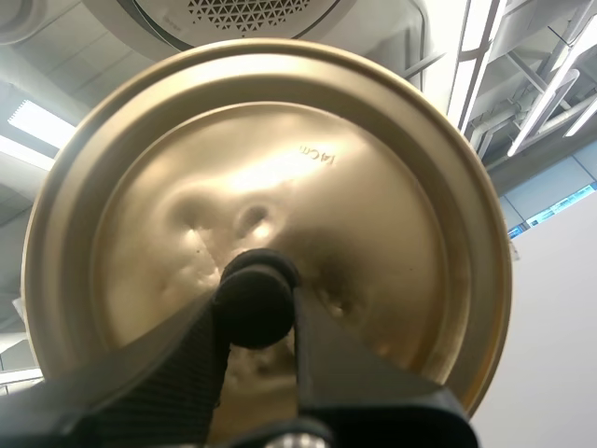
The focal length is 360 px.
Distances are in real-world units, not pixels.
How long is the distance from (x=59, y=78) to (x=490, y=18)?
115.9cm

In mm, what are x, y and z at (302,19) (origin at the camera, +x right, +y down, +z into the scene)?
(-4, -325, 574)

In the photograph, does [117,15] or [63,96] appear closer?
[117,15]

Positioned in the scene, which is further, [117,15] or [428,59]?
[428,59]

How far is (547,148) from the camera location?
8.198 ft

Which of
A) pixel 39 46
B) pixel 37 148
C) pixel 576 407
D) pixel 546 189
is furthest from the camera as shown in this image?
pixel 546 189

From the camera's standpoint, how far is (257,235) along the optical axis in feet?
0.543

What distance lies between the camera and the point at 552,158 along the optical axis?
2542 millimetres

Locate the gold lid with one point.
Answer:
(373, 187)

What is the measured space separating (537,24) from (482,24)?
16.87 inches

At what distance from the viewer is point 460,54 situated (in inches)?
42.20

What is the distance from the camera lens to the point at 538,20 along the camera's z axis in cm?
122.4

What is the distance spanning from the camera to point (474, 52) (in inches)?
42.92

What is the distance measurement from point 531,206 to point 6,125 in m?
2.892

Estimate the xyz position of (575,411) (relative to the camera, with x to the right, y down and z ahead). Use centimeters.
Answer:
(36.7, 25.6, 49.0)

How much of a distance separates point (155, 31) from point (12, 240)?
45.86 inches

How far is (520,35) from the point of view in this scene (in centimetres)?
125.2

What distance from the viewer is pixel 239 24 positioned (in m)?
0.594
